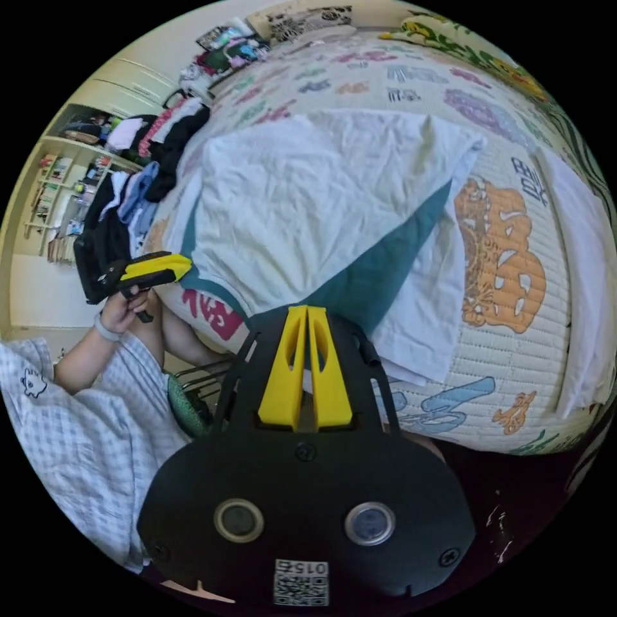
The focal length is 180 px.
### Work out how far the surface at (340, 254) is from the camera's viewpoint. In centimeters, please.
16 centimeters

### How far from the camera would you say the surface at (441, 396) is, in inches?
5 inches

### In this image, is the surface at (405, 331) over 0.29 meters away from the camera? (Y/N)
N

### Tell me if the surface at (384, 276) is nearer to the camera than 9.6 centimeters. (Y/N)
N

